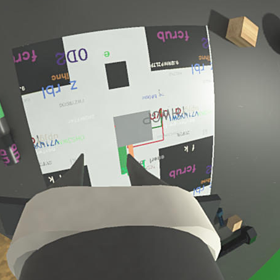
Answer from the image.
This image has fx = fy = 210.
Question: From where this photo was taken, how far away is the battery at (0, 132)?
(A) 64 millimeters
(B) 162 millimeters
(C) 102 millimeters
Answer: B

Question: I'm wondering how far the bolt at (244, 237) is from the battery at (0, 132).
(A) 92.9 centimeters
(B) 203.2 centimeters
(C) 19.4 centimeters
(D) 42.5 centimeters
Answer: D

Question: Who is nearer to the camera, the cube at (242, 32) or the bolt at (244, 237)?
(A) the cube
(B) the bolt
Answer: A

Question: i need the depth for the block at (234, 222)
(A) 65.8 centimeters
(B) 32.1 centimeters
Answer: B

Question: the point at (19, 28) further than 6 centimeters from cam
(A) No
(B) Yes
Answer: B

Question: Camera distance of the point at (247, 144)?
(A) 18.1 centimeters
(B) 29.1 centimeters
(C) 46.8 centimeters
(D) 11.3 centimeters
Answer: B

